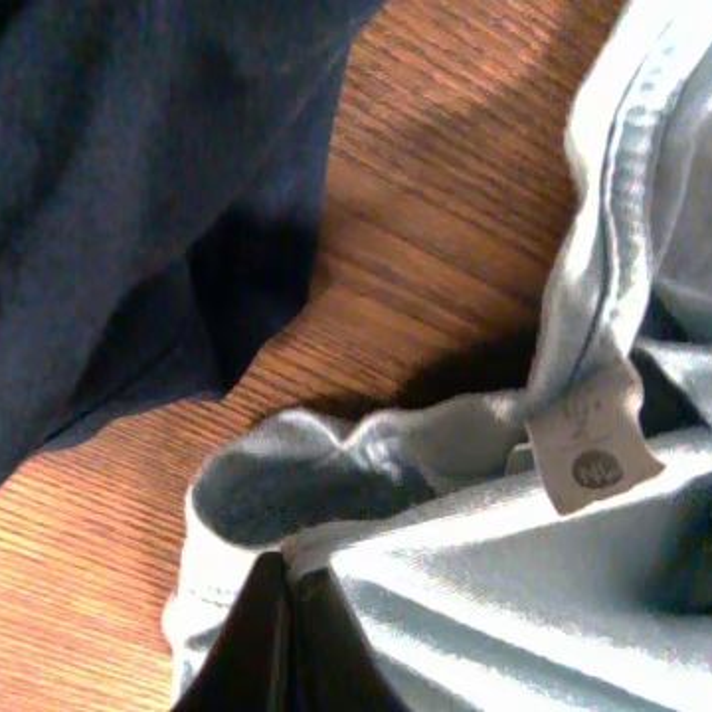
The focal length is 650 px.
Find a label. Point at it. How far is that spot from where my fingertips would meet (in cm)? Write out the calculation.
Where the fingertips would meet: pixel (290, 585), depth ≈ 9.5 cm
Label: pixel (594, 445), depth ≈ 11.5 cm
Forward = object depth − fingertip depth = 11.5 − 9.5 = 2.0 cm
Right of the fingertips ≈ 5.4 cm
Down from the fingertips ≈ -1.8 cm
Distance = √(forward² + right² + down²) = √(2.0² + 5.4² + (-1.8)²) = 6.0 cm
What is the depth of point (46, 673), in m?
0.143
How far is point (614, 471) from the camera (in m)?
0.113
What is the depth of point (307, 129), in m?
0.101
